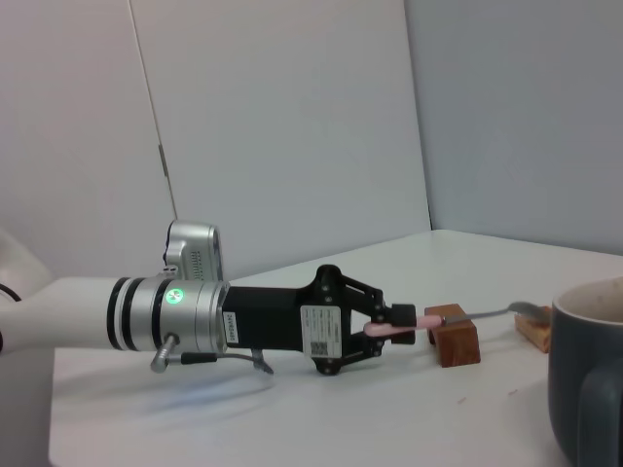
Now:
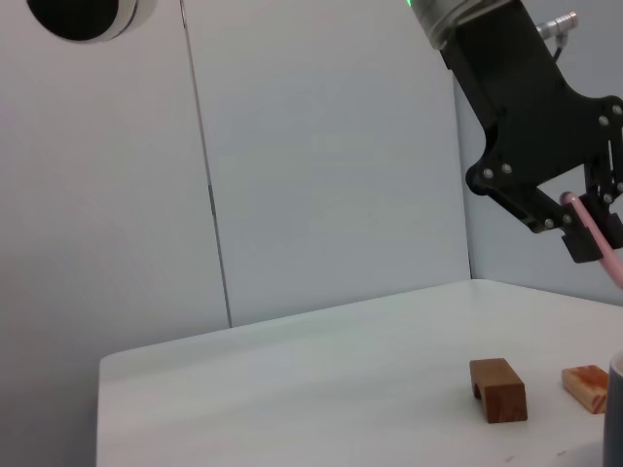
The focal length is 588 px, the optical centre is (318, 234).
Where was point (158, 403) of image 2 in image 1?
[114, 368]
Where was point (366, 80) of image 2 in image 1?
[317, 30]
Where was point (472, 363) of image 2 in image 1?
[427, 310]
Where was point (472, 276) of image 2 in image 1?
[432, 227]
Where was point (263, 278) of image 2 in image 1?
[221, 239]
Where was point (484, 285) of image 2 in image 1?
[443, 235]
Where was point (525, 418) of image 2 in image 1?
[478, 361]
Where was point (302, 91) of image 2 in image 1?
[251, 44]
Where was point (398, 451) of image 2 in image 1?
[354, 400]
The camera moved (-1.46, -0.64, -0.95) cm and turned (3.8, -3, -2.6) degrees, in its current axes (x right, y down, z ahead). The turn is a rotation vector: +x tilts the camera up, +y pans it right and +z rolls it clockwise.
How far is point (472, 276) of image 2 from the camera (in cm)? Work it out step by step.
Match in image 1: (432, 227)
Lens distortion: small
With the camera's turn undone = (432, 227) rotated by (-3.8, 3, 2.6) degrees = (464, 272)
Parallax in x = 464 − 472 = -8 px, too small to triangulate
Depth by eye ≈ 97.0 cm
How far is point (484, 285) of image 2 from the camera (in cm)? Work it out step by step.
Match in image 1: (443, 235)
Lens distortion: small
With the camera's turn undone = (443, 235) rotated by (-3.8, 3, 2.6) degrees = (475, 281)
Parallax in x = 475 − 484 = -9 px, too small to triangulate
Depth by eye ≈ 90.8 cm
